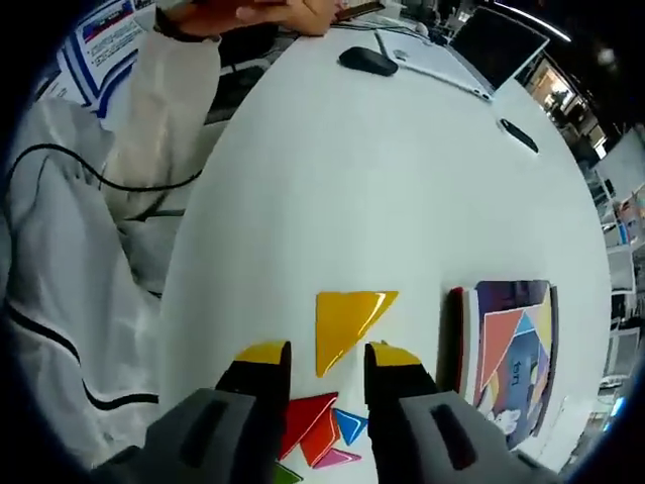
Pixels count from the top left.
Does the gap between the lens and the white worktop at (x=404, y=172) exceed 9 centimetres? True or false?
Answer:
true
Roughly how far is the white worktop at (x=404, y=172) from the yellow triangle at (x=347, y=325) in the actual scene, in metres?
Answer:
0.146 metres
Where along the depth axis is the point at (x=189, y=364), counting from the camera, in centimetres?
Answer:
12.3 centimetres
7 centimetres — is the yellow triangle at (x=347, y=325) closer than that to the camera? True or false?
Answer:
false
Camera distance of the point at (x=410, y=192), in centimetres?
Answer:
17.8 centimetres
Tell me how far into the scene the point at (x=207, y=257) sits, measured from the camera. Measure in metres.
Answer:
0.152 metres
